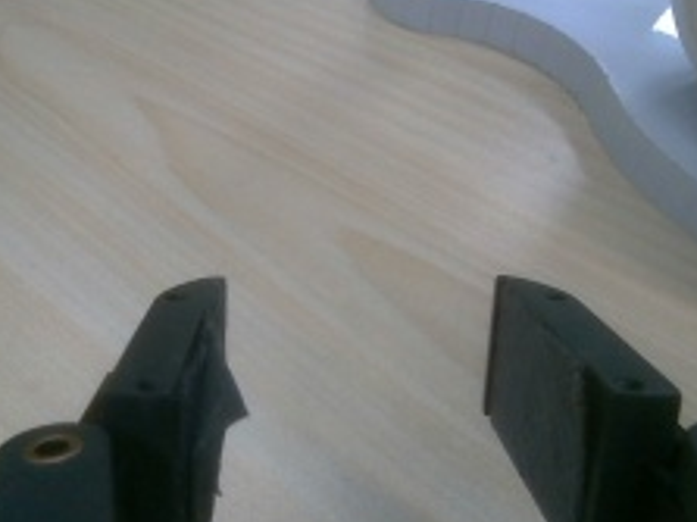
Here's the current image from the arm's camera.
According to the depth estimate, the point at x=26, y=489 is six centimetres from the camera.
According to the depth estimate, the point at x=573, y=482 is eight centimetres from the camera.
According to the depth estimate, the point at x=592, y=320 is nine centimetres from the camera.
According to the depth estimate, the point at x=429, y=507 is thirteen centimetres from the camera.
